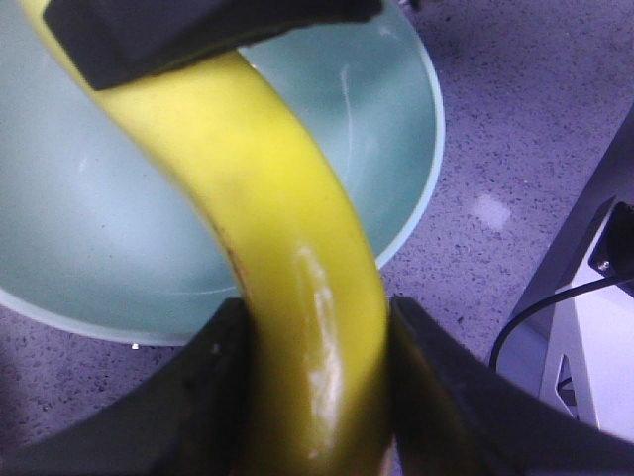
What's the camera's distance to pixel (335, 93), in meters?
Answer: About 0.258 meters.
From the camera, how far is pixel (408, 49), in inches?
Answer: 8.6 inches.
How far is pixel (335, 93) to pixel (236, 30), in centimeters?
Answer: Estimated: 17.6 centimeters.
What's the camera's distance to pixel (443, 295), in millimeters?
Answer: Approximately 277 millimeters.
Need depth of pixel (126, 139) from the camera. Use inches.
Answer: Roughly 9.8 inches from the viewpoint.
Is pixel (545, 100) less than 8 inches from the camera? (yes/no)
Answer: No
